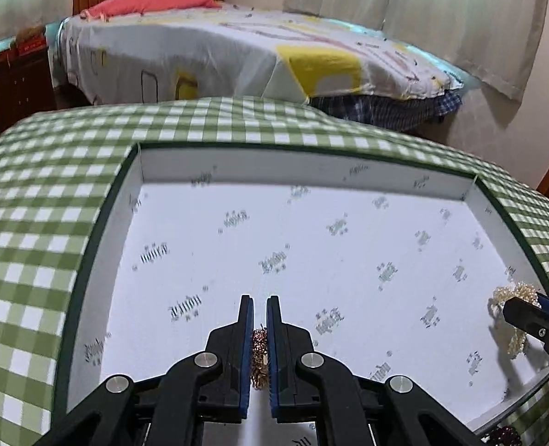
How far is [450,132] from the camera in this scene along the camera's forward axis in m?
1.408

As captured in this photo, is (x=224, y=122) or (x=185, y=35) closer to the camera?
(x=224, y=122)

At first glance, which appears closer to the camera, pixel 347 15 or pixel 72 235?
pixel 72 235

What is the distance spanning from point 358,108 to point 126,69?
2.141 ft

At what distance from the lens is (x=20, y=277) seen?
0.413ft

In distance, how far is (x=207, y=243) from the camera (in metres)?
0.173

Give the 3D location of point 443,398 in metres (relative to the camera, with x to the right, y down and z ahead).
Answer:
(0.099, 0.099, 0.118)

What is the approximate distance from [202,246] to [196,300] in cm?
3.8

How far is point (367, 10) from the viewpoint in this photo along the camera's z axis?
1284mm

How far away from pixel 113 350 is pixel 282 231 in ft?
0.419

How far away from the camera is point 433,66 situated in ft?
3.738

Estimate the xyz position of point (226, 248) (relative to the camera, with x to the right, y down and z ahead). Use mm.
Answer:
(-30, 16, 172)

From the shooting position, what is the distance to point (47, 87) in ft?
4.035

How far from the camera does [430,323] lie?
0.507 feet

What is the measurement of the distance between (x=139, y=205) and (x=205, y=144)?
0.065m

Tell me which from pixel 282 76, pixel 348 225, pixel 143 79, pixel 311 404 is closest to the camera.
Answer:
pixel 311 404

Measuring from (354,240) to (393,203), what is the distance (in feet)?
0.229

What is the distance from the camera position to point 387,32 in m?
1.335

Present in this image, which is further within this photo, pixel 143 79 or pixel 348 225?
pixel 143 79

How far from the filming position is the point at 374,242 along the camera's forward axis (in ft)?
0.646

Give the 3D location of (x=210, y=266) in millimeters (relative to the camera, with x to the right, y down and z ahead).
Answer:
(-37, 25, 161)

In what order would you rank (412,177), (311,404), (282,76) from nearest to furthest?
1. (311,404)
2. (412,177)
3. (282,76)

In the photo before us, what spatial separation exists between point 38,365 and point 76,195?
13.7 cm
